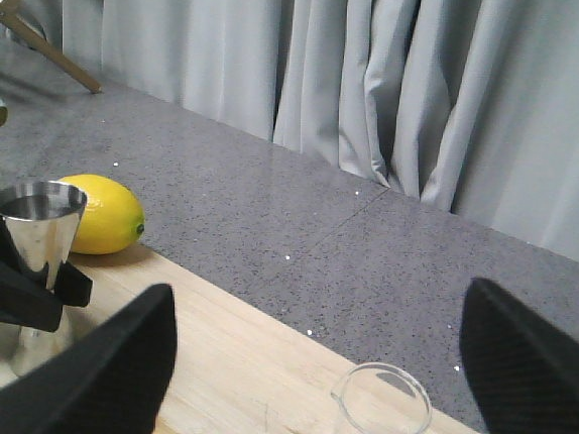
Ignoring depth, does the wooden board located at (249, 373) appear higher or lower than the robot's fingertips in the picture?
lower
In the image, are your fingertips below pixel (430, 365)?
no
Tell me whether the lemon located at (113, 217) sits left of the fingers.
yes
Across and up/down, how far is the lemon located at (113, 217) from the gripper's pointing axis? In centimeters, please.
16.3 cm to the left; 9.2 cm down
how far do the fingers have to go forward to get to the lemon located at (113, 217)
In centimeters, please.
roughly 25.7 cm
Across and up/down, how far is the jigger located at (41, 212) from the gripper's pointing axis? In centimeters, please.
16.1 cm to the left; 4.6 cm down
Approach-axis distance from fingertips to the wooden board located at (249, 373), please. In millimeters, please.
roughly 169 mm
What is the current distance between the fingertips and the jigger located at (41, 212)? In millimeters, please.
roughly 235 mm
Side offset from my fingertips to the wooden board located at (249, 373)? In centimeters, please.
5.0 cm to the left
